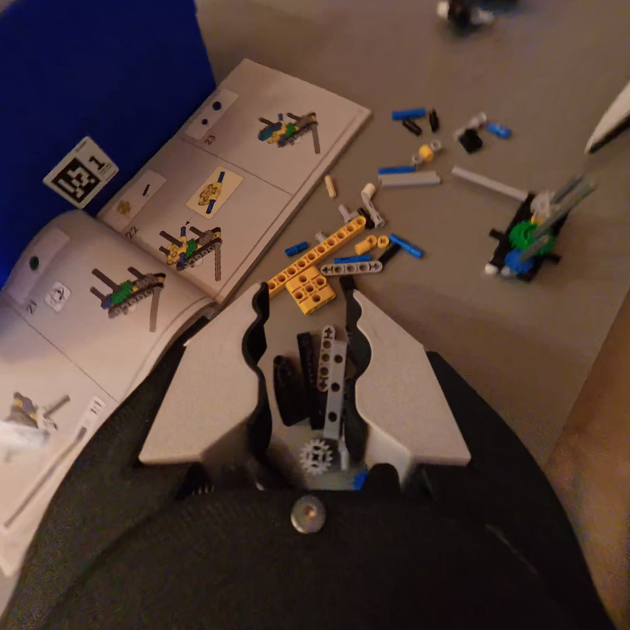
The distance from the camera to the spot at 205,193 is 21.4 cm.
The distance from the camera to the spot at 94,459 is 6.1 cm.
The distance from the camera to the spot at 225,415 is 7.1 cm.
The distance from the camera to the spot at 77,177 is 19.4 cm.
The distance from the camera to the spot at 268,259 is 20.0 cm.
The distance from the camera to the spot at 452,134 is 21.4 cm.
